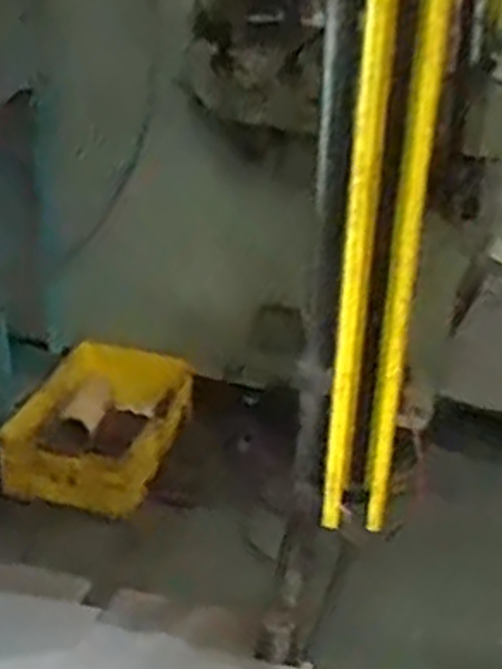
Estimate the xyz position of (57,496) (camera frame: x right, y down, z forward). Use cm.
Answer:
(-47.3, 39.7, 240.0)

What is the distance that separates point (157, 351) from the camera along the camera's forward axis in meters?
2.905

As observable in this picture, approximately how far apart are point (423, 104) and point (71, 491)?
1.867 m

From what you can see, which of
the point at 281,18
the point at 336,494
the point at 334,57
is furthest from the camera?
the point at 281,18

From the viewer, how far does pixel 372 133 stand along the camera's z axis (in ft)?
2.169

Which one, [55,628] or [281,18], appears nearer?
[55,628]

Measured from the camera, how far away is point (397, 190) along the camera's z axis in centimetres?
68.8

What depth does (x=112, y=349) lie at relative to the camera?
2.915m

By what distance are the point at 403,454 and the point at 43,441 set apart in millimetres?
832

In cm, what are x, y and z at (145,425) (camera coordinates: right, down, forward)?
(-27.0, 23.5, 252.2)

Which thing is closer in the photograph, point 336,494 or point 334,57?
point 334,57

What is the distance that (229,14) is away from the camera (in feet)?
6.693

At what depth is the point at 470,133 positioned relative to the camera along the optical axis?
84.28 inches

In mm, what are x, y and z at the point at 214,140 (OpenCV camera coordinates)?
(-80, -422, 2235)

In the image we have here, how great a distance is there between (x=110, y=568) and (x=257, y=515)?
405 mm

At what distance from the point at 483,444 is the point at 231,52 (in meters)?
1.080

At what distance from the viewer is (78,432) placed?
2311 millimetres

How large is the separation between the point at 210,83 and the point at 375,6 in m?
1.654

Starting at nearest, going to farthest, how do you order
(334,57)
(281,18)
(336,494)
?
(334,57) < (336,494) < (281,18)

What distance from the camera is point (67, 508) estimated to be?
242.7cm

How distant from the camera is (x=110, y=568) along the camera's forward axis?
2474 mm

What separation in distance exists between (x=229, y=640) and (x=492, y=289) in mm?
2222
